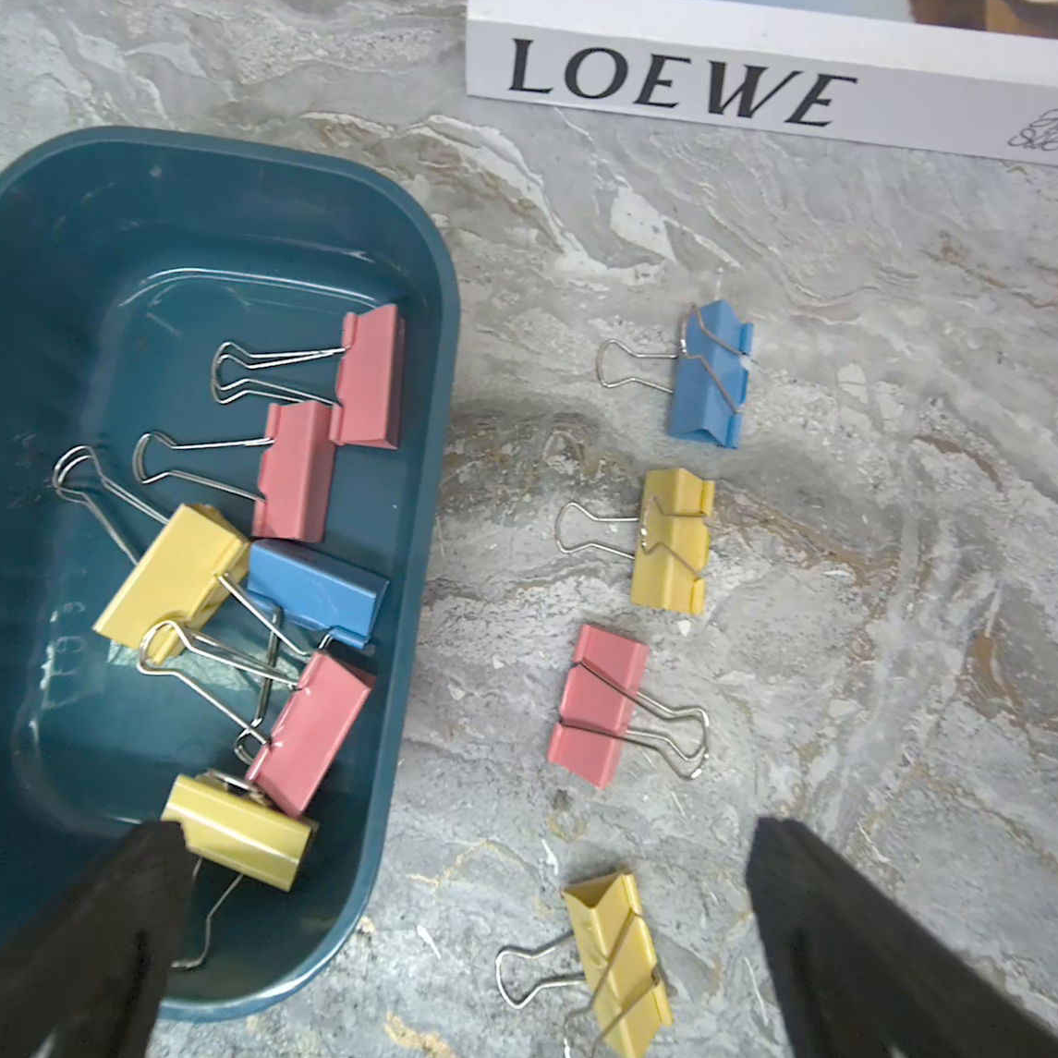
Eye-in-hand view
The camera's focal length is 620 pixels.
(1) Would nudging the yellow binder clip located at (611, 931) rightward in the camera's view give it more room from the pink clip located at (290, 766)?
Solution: Yes
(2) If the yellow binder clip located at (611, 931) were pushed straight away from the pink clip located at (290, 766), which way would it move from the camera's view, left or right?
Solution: Right
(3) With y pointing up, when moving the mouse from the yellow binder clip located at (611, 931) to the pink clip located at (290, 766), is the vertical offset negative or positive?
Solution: Positive
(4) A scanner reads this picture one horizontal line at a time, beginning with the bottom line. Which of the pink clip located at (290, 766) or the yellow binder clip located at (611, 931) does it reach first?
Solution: The yellow binder clip
